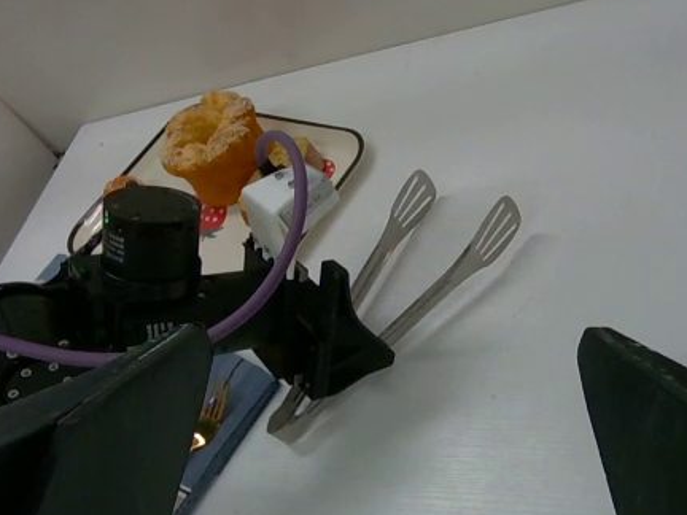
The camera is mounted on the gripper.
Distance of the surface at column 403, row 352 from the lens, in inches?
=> 20.4 in.
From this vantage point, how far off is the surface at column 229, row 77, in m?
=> 0.892 m.
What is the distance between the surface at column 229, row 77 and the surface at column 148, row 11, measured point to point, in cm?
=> 13.1 cm.
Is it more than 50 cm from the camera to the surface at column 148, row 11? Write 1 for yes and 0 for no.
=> 1
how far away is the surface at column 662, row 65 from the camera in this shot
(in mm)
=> 577 mm.
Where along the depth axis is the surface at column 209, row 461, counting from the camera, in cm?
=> 53.0 cm.
